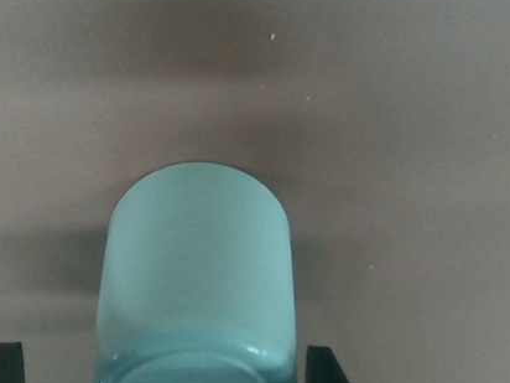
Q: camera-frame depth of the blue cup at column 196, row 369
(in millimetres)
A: 119
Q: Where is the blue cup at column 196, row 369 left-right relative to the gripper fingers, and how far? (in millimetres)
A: right 9
